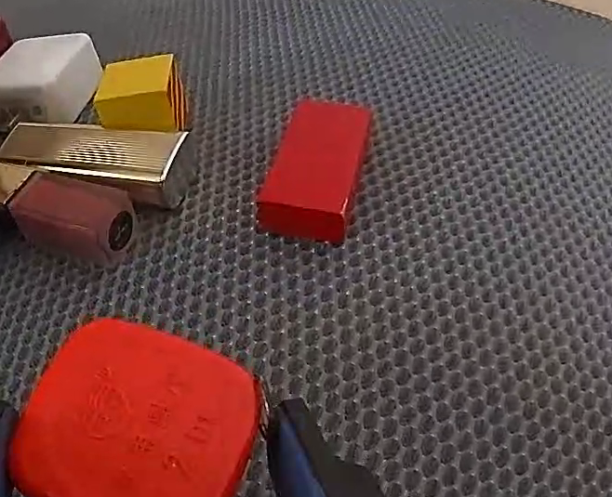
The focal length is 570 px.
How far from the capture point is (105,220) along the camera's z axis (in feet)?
0.62

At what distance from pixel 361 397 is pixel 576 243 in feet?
0.35

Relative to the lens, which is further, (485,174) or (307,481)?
(485,174)

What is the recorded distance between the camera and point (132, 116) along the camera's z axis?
22.1 centimetres

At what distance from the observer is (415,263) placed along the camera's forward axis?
0.20 meters

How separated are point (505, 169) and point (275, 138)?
0.324 feet

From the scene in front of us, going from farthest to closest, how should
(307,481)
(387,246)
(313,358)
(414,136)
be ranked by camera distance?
(414,136) → (387,246) → (313,358) → (307,481)

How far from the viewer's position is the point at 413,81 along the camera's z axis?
269mm

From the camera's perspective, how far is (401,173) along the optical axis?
22.7 cm

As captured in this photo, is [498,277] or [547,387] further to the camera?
[498,277]

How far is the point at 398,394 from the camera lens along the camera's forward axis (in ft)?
0.55

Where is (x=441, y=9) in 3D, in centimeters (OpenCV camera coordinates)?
(8.8, -14.0, 31.8)

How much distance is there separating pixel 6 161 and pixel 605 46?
329 mm

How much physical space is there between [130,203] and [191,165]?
0.04m

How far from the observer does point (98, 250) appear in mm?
190

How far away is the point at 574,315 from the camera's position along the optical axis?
18.2 centimetres

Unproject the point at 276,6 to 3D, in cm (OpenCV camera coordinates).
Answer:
(-1.1, -14.7, 32.9)

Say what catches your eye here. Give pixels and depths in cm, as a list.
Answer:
- yellow block (141, 92): 21.6 cm
- pink cylinder (72, 213): 19.1 cm
- grey mat (520, 287): 19.0 cm
- red block (315, 171): 20.5 cm
- white plug charger (39, 73): 23.7 cm
- orange-red rounded square case (137, 436): 10.1 cm
